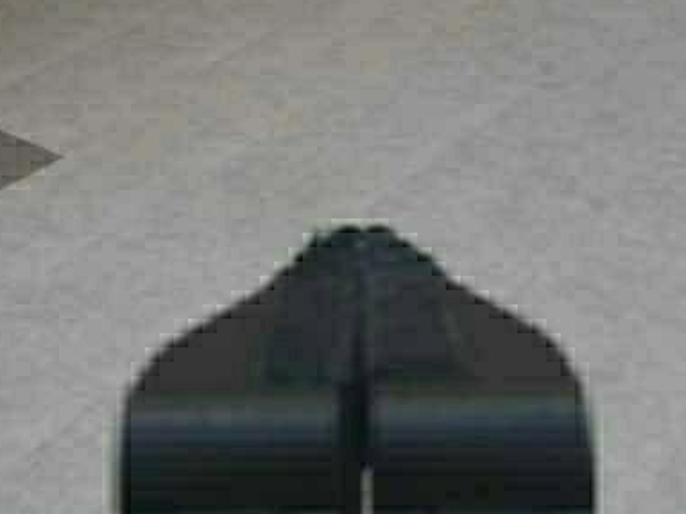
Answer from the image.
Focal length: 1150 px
### Compute the depth of the spot at pixel (547,292) in camera coordinates. Answer in metres. Round it.
~2.0 metres

### Give the depth of the spot at pixel (298,63) relative to the camera. Answer in metres. Round it.
~2.9 metres

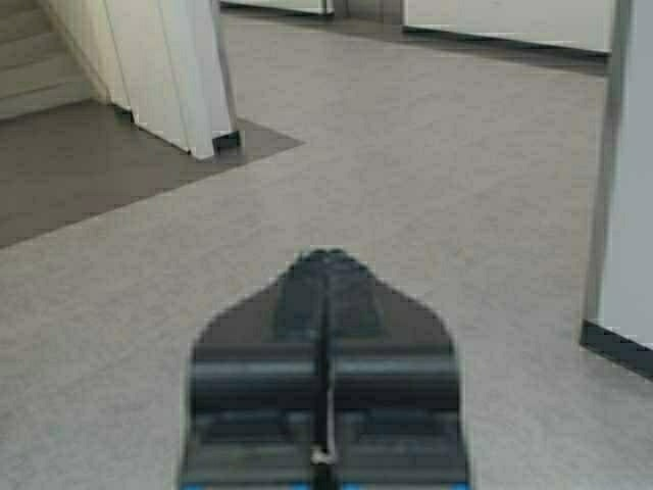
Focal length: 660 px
### Compute the depth of the spot at pixel (399,127) in camera coordinates. Answer in metres. Round it.
~3.7 metres

### Give the depth of the spot at pixel (209,209) relative to the camera. Answer in metres. Round it.
~3.0 metres

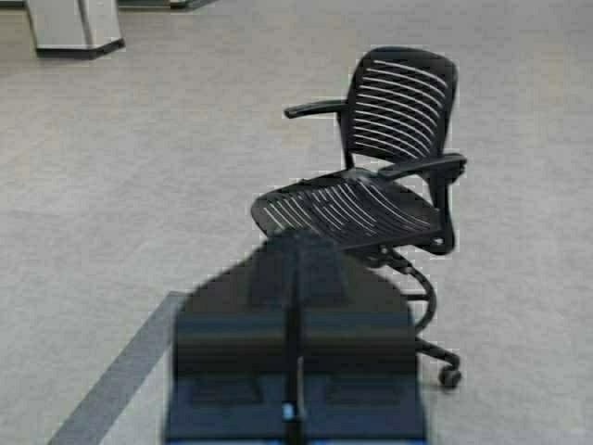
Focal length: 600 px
### Compute the depth of the spot at pixel (161,17) in camera coordinates. Answer in metres. Round it.
~7.5 metres

### Give the depth of the spot at pixel (321,162) relative to the camera. Answer in metres. Round it.
~3.2 metres

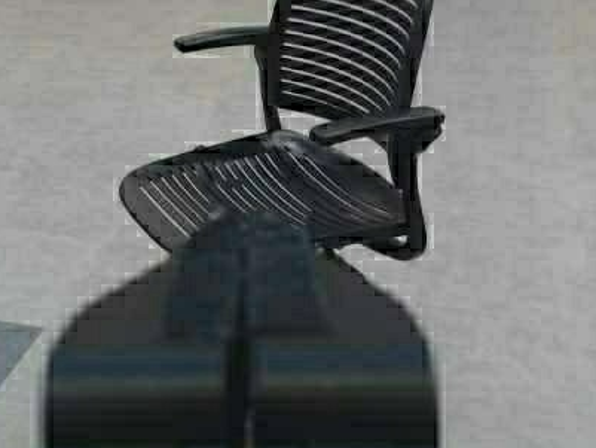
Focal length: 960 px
### Compute the depth of the spot at pixel (352,171) in camera coordinates. Answer in metres. Round it.
~1.7 metres

### Give the depth of the spot at pixel (272,97) relative to the camera. Answer in metres. Round it.
~1.8 metres

